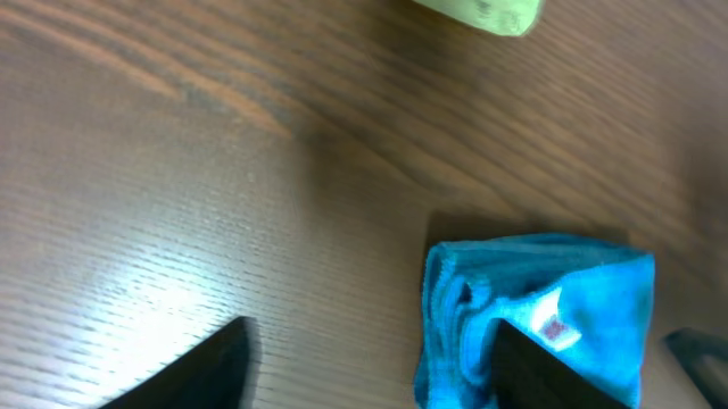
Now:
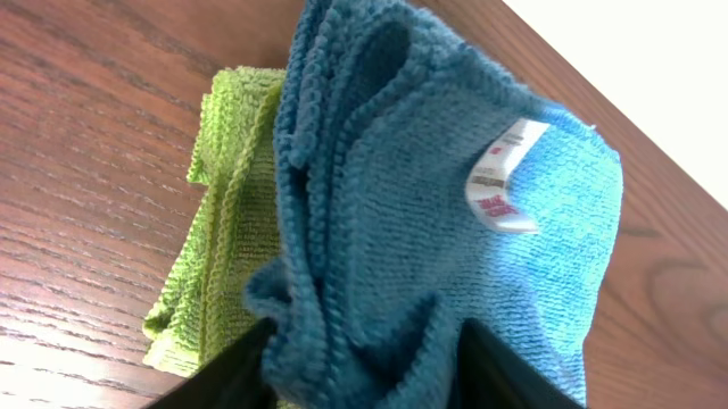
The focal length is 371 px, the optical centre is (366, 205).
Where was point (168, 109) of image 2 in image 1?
out of view
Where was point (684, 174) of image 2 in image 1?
out of view
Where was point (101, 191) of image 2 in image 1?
out of view
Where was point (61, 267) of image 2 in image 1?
out of view
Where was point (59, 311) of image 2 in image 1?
out of view
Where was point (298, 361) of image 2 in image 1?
moved
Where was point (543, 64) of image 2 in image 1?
out of view
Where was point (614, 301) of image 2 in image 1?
out of view
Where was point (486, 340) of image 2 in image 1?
on the gripper
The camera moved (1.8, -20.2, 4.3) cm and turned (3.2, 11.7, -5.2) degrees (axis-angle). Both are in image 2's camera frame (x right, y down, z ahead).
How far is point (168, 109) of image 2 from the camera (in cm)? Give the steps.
Match in image 1: out of view, so can't triangulate
Depth by eye ≈ 15.3 cm
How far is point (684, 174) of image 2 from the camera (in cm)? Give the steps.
Match in image 1: out of view, so can't triangulate
Depth by eye ≈ 33.1 cm
